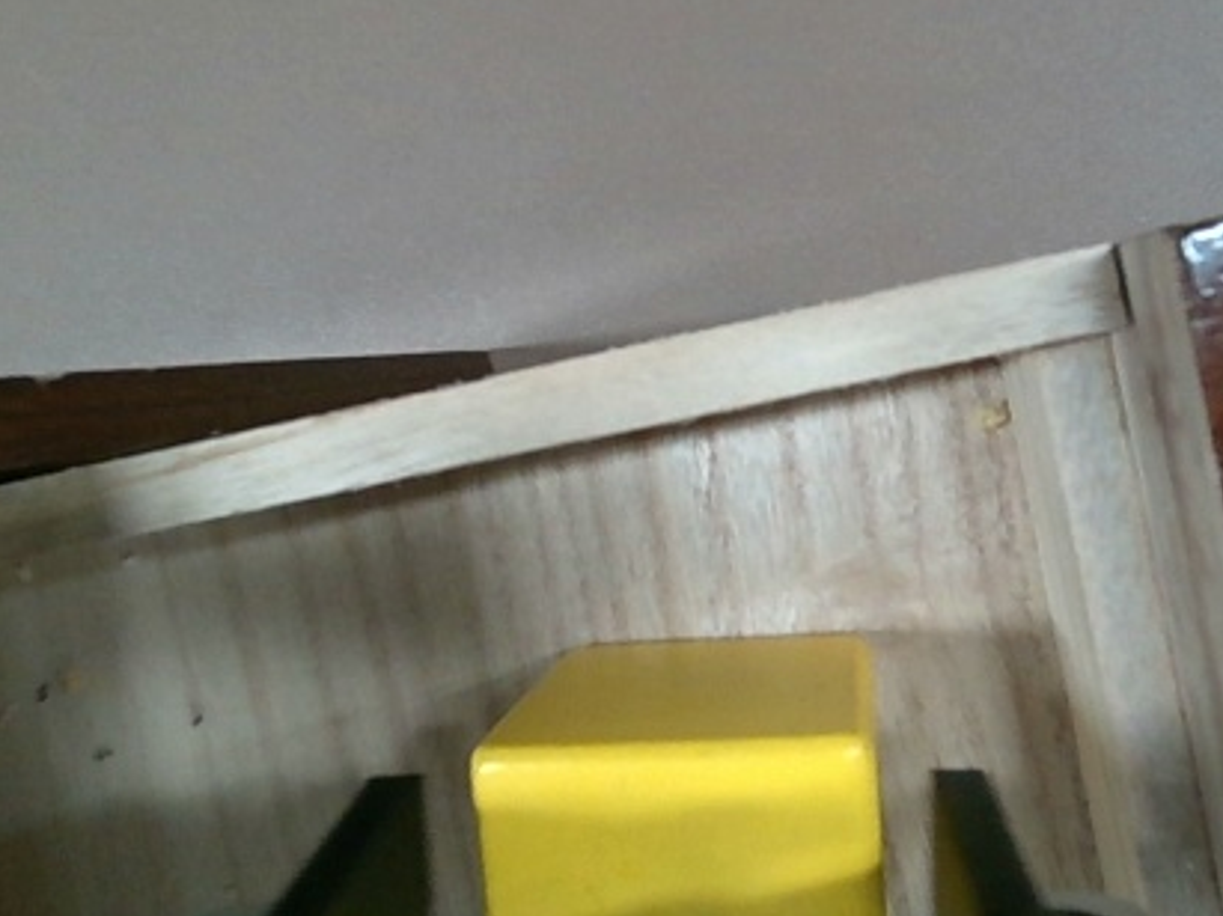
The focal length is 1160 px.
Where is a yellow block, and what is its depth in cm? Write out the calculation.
Position in the image: (676, 792)
Opposite edges: (485, 888), (880, 868)
Size in the image = sqrt((880 - 485)^2 + (888 - 868)^2) = 396 px
Actual size ≈ 4.8 cm
Distance = focal length * actual size / size in the image = 1160 * 4.8 / 396 = 14.1 cm
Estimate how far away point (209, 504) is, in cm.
14.1
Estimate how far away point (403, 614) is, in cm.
19.0
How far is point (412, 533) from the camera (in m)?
0.188
